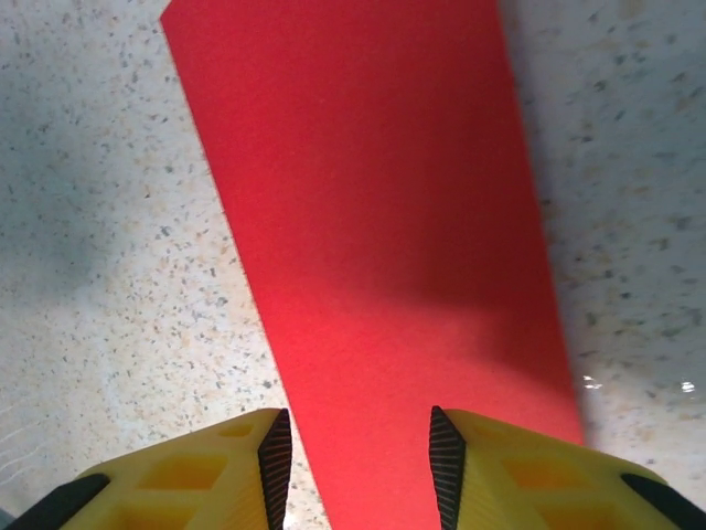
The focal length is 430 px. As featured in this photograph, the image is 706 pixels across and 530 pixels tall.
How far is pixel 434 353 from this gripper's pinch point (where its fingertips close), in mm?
39

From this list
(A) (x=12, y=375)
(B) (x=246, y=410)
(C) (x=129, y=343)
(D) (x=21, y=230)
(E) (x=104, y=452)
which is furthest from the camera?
(A) (x=12, y=375)

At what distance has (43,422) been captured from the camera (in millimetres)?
322

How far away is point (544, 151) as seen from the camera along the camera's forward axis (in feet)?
0.31

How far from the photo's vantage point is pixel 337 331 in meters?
0.14

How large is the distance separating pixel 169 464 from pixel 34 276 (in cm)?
25.0

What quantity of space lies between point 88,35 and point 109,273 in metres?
0.10

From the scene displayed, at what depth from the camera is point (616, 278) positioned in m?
0.09

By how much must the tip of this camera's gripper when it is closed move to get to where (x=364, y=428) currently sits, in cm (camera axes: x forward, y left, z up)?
(5.4, -0.2, -2.0)

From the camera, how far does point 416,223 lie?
4.54 inches

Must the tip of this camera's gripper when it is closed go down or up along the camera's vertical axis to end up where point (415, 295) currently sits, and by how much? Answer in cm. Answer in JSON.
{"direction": "up", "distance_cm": 2.7}

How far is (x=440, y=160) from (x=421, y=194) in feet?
0.03

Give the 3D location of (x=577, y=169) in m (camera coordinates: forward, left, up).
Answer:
(0.092, -0.048, 0.021)

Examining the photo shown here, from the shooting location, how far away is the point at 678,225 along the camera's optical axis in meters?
0.09

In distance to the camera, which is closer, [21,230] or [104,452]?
[21,230]

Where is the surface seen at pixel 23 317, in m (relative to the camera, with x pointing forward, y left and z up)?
(0.284, 0.220, -0.032)

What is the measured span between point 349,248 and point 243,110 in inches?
2.19

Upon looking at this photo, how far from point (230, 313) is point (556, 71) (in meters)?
0.13

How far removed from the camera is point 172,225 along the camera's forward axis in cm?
17.1

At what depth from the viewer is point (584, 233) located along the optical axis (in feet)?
0.31

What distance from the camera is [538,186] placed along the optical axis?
3.83 inches

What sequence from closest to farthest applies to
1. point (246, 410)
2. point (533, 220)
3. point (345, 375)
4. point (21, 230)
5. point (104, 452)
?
1. point (533, 220)
2. point (345, 375)
3. point (246, 410)
4. point (21, 230)
5. point (104, 452)

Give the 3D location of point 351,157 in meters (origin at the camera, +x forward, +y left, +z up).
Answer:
(0.120, 0.001, 0.031)

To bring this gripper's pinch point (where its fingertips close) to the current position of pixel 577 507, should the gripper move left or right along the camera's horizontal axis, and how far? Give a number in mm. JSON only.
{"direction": "right", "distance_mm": 28}

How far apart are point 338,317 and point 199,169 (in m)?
0.07

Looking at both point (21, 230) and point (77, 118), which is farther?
point (21, 230)

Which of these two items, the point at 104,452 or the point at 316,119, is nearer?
the point at 316,119
